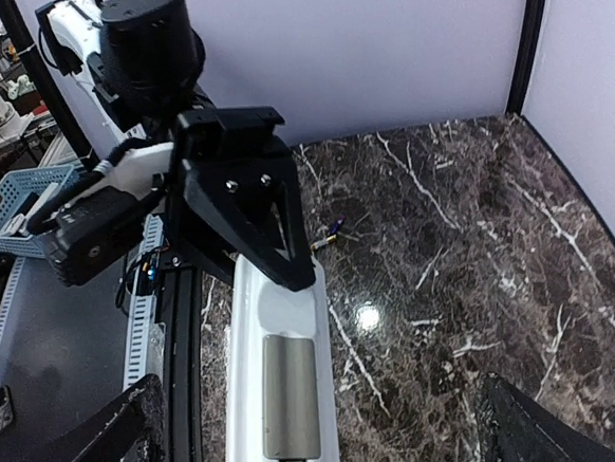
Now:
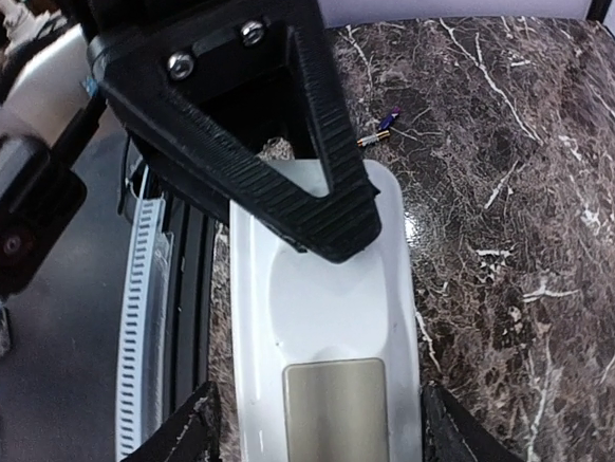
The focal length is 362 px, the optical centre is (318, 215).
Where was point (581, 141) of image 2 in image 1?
[497, 223]
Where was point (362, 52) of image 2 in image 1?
[313, 168]
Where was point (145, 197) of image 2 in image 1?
[137, 294]
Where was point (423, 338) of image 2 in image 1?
[373, 393]
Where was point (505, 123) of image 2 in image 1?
[431, 218]
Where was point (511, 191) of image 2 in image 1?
[437, 273]
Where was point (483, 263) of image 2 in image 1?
[417, 331]
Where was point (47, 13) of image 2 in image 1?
[31, 114]
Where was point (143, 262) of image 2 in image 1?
[139, 347]
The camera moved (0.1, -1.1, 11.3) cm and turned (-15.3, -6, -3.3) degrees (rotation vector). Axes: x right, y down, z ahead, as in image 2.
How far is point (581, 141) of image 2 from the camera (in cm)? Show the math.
In image 1: (497, 223)
Lens distortion: too large to triangulate
Estimated depth ~ 39.5 cm
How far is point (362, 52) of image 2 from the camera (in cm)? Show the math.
In image 1: (313, 168)
Lens distortion: too large to triangulate
Estimated depth ~ 52.4 cm
